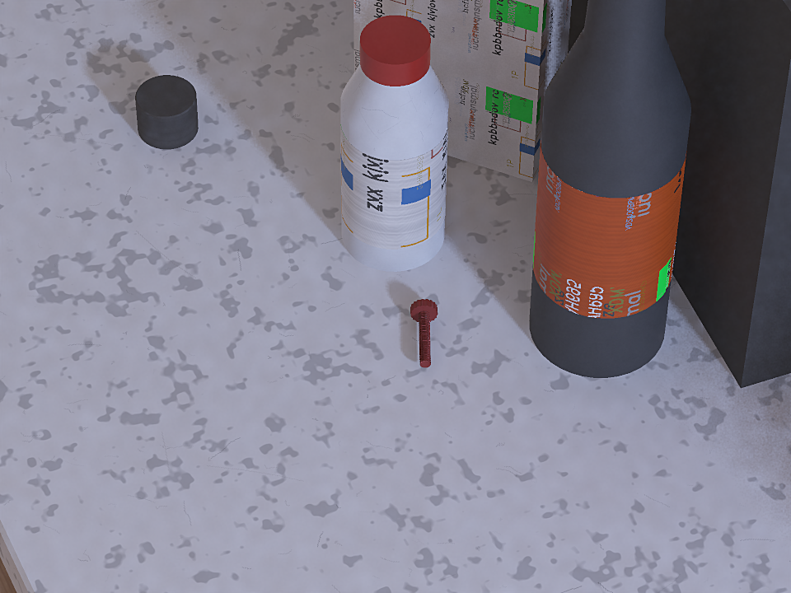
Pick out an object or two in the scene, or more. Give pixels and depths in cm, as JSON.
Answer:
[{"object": "cylinder", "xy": [166, 112], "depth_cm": 136.4}, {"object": "bolt", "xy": [424, 317], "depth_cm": 130.2}]

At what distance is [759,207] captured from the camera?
1210mm

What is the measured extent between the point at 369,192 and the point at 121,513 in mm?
179

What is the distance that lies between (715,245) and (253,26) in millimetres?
284

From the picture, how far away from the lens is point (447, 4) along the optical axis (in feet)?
4.28

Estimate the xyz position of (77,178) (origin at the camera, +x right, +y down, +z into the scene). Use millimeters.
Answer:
(-146, -54, 1367)

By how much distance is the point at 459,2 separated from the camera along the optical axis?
130.2 cm

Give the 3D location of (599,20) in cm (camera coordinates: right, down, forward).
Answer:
(7.9, -10.8, 115.7)

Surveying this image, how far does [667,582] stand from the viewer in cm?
122.0

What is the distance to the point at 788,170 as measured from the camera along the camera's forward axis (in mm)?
1188

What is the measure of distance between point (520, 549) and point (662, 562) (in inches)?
2.32

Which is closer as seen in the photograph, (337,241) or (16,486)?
(16,486)

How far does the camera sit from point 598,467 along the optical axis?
4.131 feet

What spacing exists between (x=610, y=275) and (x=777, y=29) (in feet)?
0.48

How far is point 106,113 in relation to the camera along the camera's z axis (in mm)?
1394

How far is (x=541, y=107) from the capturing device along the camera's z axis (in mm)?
1338

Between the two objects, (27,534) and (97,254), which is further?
(97,254)
